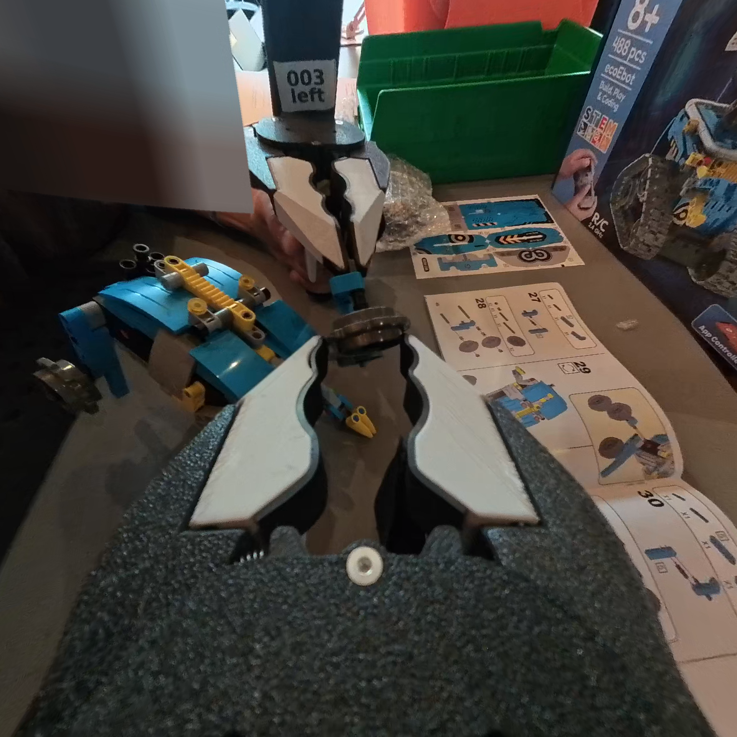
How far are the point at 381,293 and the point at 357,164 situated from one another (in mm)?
121

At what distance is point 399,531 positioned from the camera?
0.615 feet

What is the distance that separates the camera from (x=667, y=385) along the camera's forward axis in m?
0.23

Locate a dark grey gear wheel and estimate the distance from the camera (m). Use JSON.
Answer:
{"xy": [369, 323], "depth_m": 0.125}

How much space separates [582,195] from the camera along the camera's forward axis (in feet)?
1.09

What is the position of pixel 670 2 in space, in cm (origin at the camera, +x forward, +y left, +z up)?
(21.6, -21.1, 25.5)

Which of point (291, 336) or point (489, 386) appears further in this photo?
point (489, 386)

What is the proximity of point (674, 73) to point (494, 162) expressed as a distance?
175 mm

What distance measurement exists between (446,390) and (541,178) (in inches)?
17.27

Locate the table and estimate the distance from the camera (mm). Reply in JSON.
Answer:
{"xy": [454, 283], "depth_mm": 302}

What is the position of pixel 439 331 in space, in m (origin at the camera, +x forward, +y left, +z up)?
(0.268, -0.061, 0.032)

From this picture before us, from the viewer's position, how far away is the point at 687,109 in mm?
221

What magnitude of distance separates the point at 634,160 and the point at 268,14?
0.994 feet

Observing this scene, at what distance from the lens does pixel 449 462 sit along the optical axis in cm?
7.4

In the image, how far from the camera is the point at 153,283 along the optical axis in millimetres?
162

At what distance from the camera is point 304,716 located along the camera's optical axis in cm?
3.8

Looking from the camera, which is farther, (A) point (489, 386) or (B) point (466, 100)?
(B) point (466, 100)

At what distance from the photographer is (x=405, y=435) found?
8.72 inches

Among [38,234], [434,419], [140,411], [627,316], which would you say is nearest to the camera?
[434,419]

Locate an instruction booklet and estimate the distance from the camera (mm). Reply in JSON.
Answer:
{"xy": [558, 399], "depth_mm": 214}
